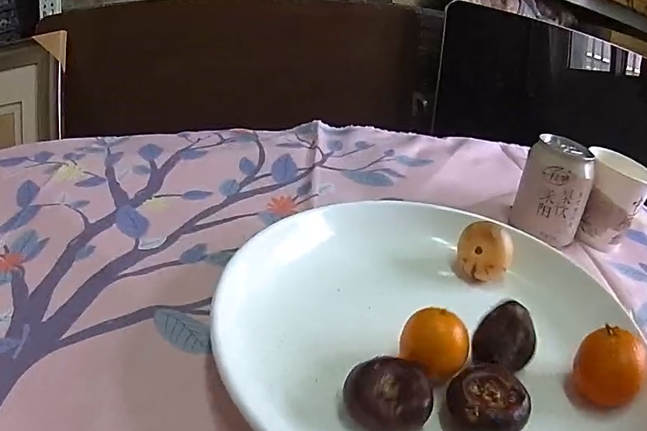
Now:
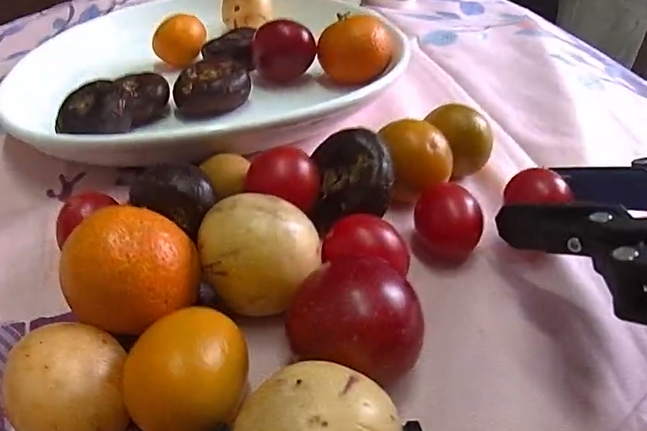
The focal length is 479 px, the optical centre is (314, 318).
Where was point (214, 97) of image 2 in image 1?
[486, 426]
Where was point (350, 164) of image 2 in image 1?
out of view
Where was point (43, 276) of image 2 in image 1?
out of view
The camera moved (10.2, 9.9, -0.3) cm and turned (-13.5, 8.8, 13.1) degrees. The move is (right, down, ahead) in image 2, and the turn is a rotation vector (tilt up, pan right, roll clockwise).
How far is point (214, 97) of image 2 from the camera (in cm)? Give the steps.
In image 1: (486, 426)
Lens distortion: too large to triangulate
Depth: about 22.6 cm
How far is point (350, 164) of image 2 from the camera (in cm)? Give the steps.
In image 1: out of view, so can't triangulate
Depth: about 17.5 cm
